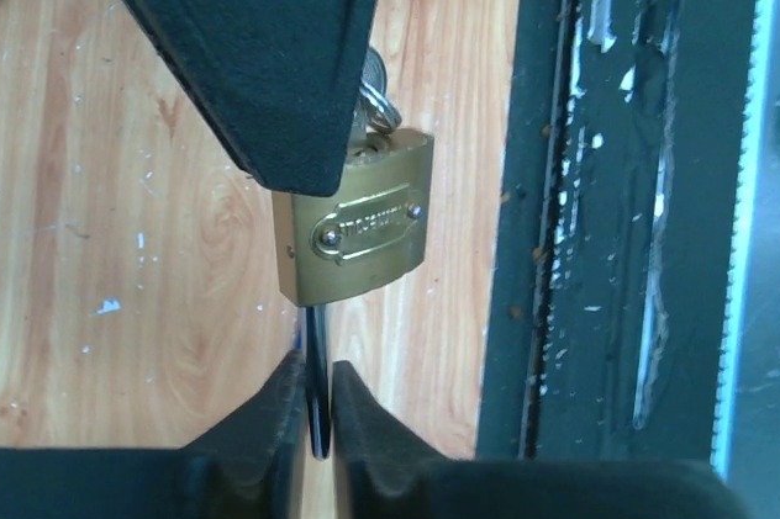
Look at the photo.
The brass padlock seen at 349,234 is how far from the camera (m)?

0.090 metres.

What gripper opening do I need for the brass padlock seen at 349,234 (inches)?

1.1 inches.

